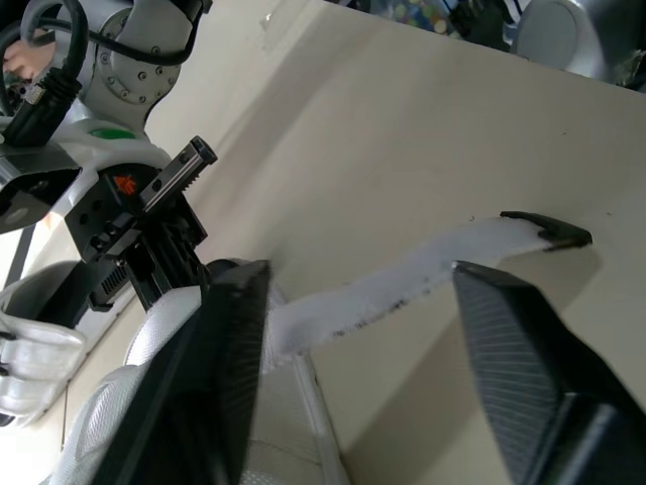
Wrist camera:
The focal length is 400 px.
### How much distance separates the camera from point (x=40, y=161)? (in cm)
16.9 cm

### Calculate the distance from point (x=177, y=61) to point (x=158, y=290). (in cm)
14.0 cm

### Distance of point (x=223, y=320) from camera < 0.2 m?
yes

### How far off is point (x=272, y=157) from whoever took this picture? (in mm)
304 mm

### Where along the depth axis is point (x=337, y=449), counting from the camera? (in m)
0.156 m

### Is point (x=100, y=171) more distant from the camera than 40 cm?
no

